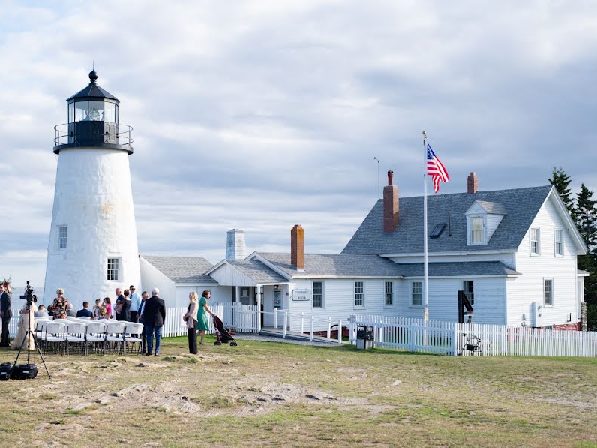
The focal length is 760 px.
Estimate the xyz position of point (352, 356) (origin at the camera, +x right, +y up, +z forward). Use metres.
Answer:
(1.77, -4.30, 24.94)

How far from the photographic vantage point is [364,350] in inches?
1108

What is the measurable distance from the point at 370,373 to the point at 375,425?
7999 millimetres

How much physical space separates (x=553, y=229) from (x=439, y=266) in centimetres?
681

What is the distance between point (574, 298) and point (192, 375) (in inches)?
1262

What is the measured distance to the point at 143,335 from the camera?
22333 millimetres

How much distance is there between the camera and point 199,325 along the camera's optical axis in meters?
26.0

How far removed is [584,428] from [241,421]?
5290mm

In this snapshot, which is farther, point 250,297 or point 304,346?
point 250,297

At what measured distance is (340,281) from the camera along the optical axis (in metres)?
38.4

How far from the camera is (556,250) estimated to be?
42.3 meters

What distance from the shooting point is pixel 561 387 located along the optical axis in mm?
17367

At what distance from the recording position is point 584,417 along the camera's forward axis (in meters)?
13.0

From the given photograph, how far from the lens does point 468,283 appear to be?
3884cm

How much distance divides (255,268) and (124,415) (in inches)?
944

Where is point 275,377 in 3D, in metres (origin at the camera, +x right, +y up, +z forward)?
(-0.52, -3.51, 17.45)

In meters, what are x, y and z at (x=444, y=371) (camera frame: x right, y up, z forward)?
(3.96, -3.99, 20.80)

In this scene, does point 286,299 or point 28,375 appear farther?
point 286,299

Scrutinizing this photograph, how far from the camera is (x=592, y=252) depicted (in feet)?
180

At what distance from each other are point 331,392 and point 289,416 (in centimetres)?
307

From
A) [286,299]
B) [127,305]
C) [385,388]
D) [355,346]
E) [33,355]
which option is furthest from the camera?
[286,299]

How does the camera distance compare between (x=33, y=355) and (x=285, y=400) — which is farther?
(x=33, y=355)

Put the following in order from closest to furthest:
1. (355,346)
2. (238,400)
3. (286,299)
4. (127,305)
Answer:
1. (238,400)
2. (127,305)
3. (355,346)
4. (286,299)
